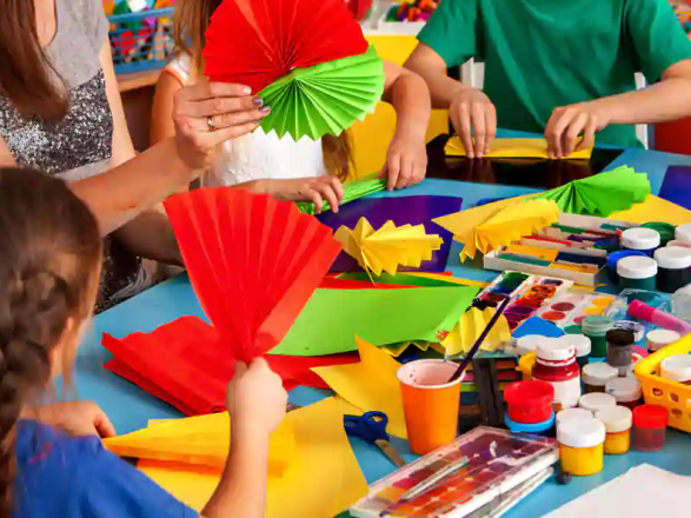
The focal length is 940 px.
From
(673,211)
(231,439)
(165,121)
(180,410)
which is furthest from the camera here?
(165,121)

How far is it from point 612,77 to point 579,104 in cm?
29

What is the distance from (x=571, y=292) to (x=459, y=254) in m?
0.22

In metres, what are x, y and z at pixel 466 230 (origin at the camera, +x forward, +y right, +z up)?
(1.44, 0.19, 0.04)

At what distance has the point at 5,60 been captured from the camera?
1.55 metres

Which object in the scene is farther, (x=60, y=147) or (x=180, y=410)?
(x=60, y=147)

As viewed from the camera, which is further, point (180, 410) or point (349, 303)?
point (349, 303)

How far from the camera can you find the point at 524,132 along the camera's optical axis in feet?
6.91

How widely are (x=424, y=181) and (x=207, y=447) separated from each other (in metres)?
0.96

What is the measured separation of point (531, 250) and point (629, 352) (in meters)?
0.37

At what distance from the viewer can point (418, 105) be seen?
196cm

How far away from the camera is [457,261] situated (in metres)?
1.42

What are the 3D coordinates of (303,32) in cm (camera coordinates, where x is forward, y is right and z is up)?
(117, -5, 28)

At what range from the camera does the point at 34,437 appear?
75 centimetres

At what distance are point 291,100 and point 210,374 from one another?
367 mm

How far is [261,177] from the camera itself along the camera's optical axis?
6.46 feet

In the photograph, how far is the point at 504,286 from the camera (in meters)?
1.30

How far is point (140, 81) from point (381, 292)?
6.14ft

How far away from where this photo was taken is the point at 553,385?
97 centimetres

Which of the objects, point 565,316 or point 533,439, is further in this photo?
point 565,316

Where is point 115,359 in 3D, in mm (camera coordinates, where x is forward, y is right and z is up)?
(1188, -290, -127)

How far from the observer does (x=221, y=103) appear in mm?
1199

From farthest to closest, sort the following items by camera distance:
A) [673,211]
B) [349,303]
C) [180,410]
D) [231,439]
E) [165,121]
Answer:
[165,121] > [673,211] > [349,303] > [180,410] > [231,439]
